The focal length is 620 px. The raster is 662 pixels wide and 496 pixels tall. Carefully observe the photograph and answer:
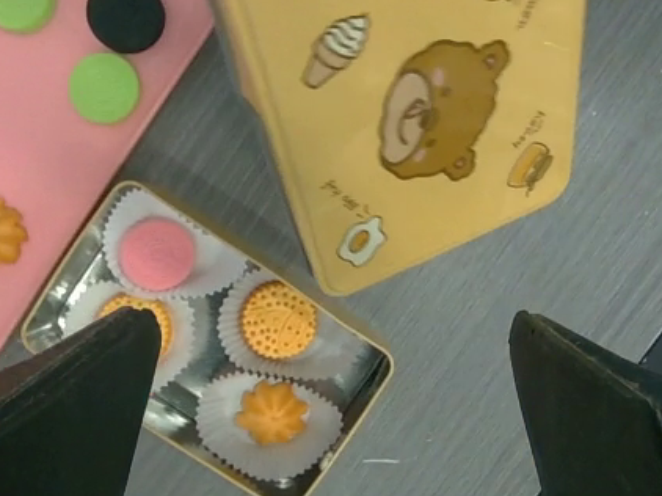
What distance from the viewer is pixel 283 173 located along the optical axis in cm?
19.4

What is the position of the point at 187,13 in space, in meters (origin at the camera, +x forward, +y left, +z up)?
(0.386, 0.090, 0.147)

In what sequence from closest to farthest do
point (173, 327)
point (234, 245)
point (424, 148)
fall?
point (424, 148)
point (234, 245)
point (173, 327)

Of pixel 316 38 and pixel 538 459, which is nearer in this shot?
pixel 538 459

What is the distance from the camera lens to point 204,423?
1.243 feet

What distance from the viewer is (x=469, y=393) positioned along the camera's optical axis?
1.336ft

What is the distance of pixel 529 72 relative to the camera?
0.678 ft

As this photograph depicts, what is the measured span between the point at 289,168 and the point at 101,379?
9.6cm

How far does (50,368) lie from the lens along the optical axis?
10.2 cm

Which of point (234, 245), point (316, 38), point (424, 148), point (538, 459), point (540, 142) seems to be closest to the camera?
point (538, 459)

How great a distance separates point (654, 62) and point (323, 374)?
0.297 metres

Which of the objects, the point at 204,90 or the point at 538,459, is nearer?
the point at 538,459

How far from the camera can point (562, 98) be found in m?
0.221

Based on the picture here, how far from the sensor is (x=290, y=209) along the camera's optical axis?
207mm

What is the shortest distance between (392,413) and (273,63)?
293 mm

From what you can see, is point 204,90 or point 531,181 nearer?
point 531,181

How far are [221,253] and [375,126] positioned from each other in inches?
8.23

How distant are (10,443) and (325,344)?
12.23 inches

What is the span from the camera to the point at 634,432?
8.7cm

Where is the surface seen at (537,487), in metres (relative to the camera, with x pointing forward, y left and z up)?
(0.412, -0.139, -0.162)

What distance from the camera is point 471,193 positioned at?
231 millimetres

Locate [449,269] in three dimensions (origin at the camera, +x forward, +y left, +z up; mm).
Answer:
(402, -78, -14)

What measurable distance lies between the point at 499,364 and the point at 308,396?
0.421 ft
